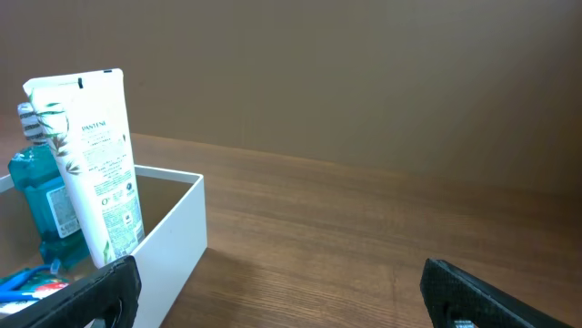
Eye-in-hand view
Sideways and up-down adjustment to point the claw at the white tube, in millimetres? Roughly is fine. Reply in plain English.
For the TCP to aim directly at the white tube, the required in-plane correction is 162 mm left and 22 mm up.
Give me the side offset to the mouthwash bottle, measured from the fingertips. (Unit: millimetres) Roughly is fine. Reply in plain English.
The sideways correction needed to align the end effector with the mouthwash bottle is 235 mm left.
Would moving the gripper 91 mm in its pointing direction leave it still before the white tube? Write 1 for yes and 0 for no.
1
How far ahead, along the approach direction, is the mouthwash bottle from the gripper fingers, in millimetres? Roughly is fine. Reply in plain English.
Along the tool axis, the mouthwash bottle sits beyond the tool tip by 168 mm.
